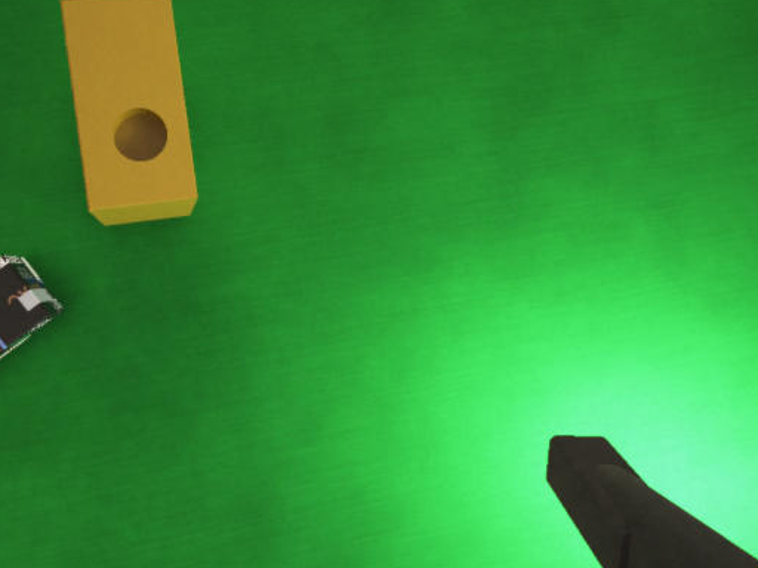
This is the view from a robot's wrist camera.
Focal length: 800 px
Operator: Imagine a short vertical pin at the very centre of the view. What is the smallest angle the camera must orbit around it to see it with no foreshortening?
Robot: 75 deg.
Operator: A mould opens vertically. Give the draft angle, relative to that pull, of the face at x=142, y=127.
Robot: 90 deg.
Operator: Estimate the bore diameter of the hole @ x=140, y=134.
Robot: 1.7 cm.
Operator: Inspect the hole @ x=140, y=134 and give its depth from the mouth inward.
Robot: 1.0 cm.
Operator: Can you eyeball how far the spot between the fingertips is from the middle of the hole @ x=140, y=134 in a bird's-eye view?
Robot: 7.7 cm.
